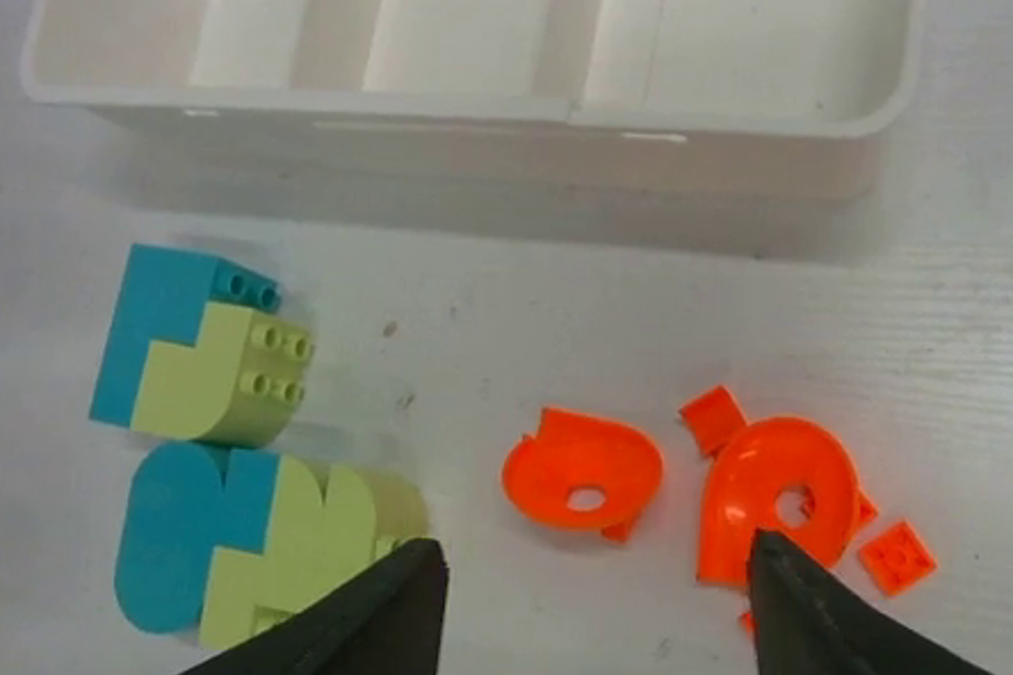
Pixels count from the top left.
Query: If the teal-blue lego at x=199, y=498 is nudged a bit to the left in the camera view, does the horizontal gap between it and the orange lego at x=900, y=562 shrink?
Result: No
Query: To lose sight of the teal-blue lego at x=199, y=498 as quickly as possible by panning, which way should the camera go, right or left?
Result: Right
